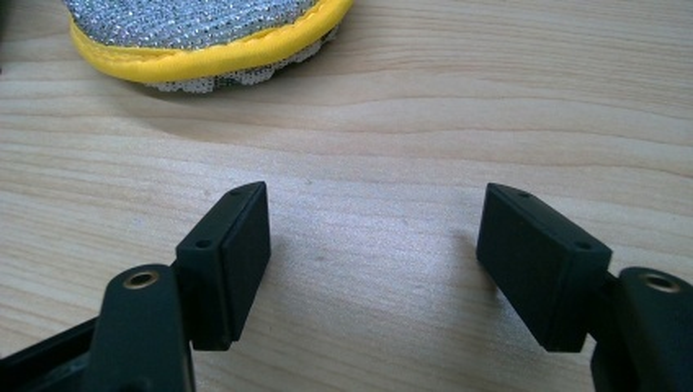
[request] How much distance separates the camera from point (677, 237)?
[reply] It's roughly 11.0 cm from the lens.
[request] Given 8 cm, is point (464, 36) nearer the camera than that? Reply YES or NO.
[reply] NO
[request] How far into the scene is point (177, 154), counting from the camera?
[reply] Maybe 12.3 cm.
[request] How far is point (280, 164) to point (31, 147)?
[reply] approx 8.8 cm
